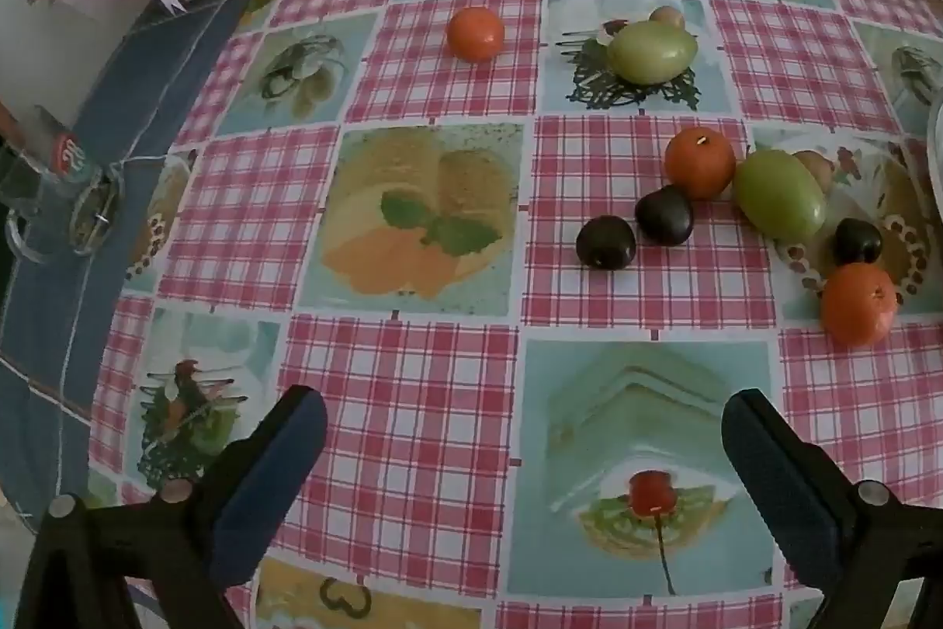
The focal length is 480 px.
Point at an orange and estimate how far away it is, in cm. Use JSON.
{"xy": [859, 297], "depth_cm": 17.0}
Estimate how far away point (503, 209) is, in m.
0.24
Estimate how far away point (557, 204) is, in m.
0.24
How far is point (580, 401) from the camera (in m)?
0.20
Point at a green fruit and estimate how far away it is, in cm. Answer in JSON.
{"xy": [777, 191], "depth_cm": 19.4}
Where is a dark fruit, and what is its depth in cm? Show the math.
Location: (604, 240)
Edge pixels: (576, 242), (635, 242)
Size in pixels = 635 - 576 = 59 px
Real size ≈ 2.7 cm
Distance from the camera = focal length · real size / size in pixels = 480 · 2.7 / 59 = 22.0 cm
